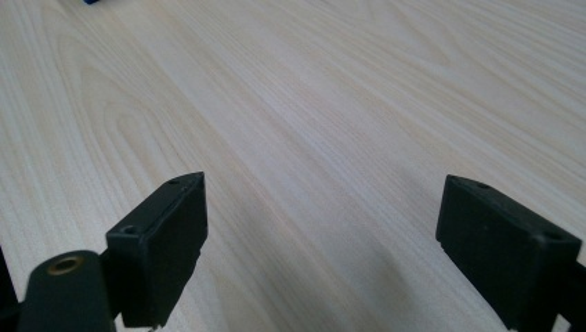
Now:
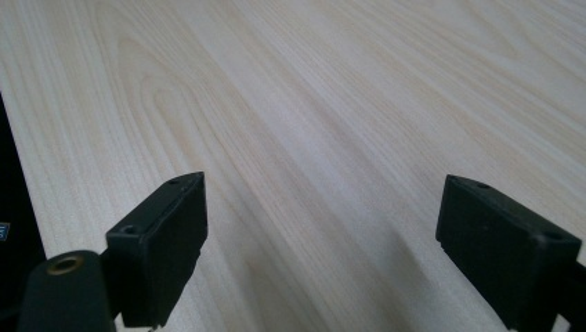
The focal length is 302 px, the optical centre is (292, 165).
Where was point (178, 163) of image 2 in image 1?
[143, 183]
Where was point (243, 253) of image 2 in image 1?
[207, 263]
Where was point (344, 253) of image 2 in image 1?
[302, 254]
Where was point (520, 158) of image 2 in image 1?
[456, 154]
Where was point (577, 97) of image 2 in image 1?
[501, 97]
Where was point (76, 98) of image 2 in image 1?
[40, 128]
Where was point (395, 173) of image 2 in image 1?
[346, 176]
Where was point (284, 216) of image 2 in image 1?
[244, 224]
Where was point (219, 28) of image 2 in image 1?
[178, 53]
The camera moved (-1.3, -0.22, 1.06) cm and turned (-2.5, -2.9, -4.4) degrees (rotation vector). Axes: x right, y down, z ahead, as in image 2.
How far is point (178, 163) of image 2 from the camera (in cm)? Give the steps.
Same point in image 1: (143, 183)
Lens distortion: small
Corrected for the turn = (143, 183) rotated by (2.5, 2.9, 4.4) degrees = (161, 159)
Disparity in x = 161 - 178 = -17 px
Pixels from centre = 161 - 292 = -131 px
Depth = (focal length * move right - pixels from centre * move ahead) / disparity = (302 * (-1.3) - (-131) * 1.06) / (-17) = (-392.6 - (-138.86)) / (-17) = -253.74 / (-17) = 14.9 cm
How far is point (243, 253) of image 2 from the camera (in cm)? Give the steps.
Same point in image 1: (207, 263)
Lens distortion: small
Corrected for the turn = (207, 263) rotated by (2.5, 2.9, 4.4) degrees = (218, 241)
Disparity in x = 218 - 243 = -25 px
Pixels from centre = 218 - 292 = -74 px
Depth = (focal length * move right - pixels from centre * move ahead) / disparity = (302 * (-1.3) - (-74) * 1.06) / (-25) = (-392.6 - (-78.44)) / (-25) = -314.16 / (-25) = 12.6 cm
